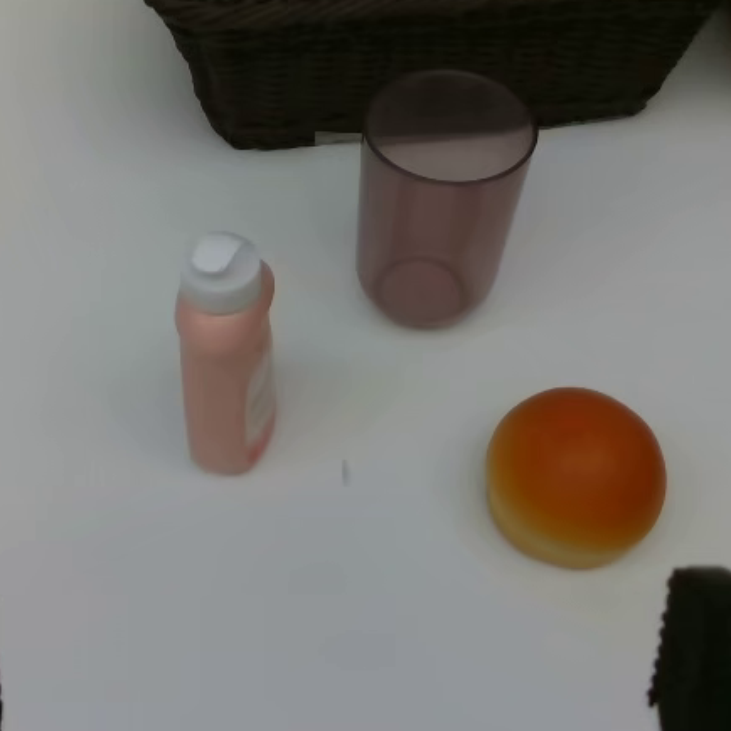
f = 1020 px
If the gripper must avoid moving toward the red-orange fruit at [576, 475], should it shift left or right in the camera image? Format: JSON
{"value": "left"}
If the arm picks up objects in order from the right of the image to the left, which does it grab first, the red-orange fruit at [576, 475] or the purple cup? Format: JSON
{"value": "the red-orange fruit"}
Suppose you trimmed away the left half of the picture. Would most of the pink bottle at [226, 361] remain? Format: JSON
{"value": "no"}
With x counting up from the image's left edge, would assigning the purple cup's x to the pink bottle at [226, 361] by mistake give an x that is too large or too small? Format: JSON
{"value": "too large"}
